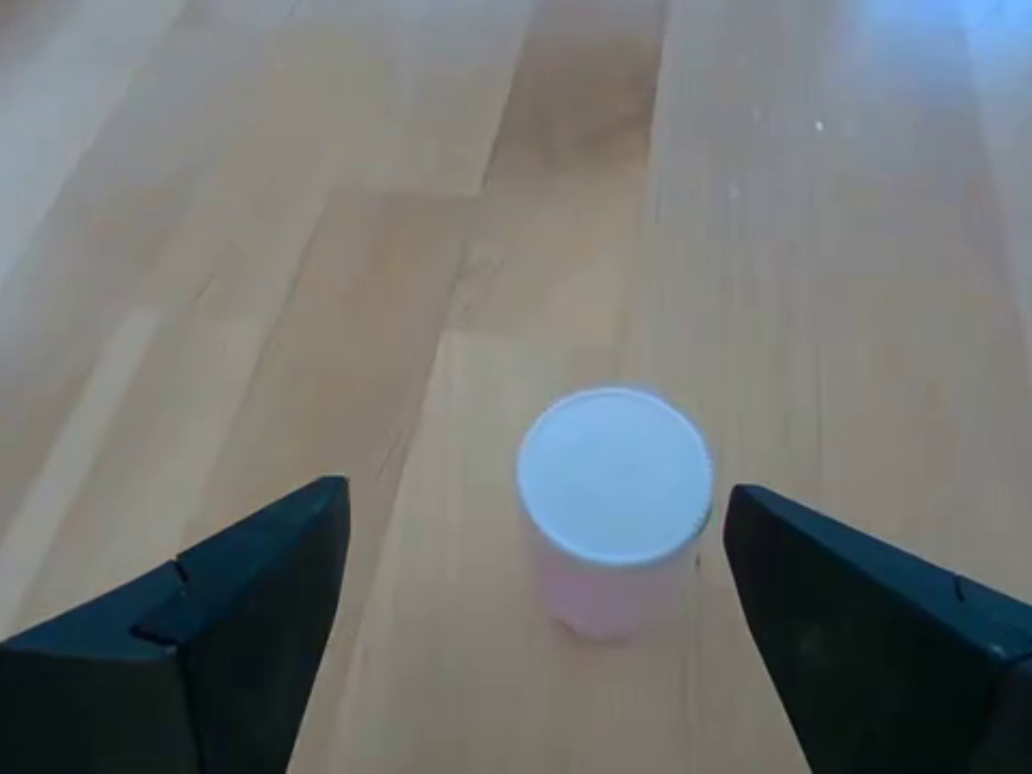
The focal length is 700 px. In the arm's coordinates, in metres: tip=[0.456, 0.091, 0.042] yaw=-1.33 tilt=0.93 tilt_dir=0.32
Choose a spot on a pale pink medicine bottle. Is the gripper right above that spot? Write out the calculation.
Pale pink medicine bottle: pixel (613, 517)
Where the gripper would land: (541, 514)
Gap right in the image ≈ 0.011 m
Gap up in the image ≈ -0.007 m
Image right, in the arm's axes = (cos(yaw), sin(yaw)) = (cos(-1.33), sin(-1.33)) = (0.238, -0.971)
Image up, in the arm's axes = (-sin(yaw), cos(yaw)) = (0.971, 0.238)
Move = gap right × image right + gap up × image up = 0.011 × (0.238, -0.971) + (-0.007) × (0.971, 0.238) = (-0.004, -0.012) m
Target = tip + move = (0.456, 0.091) + (-0.004, -0.012) = (0.452, 0.079) m
Length of the move = √((-0.004)² + (-0.012)²) = 0.013 m
Lined up (within 0.02 m)? 0.013 < 0.02, so yes
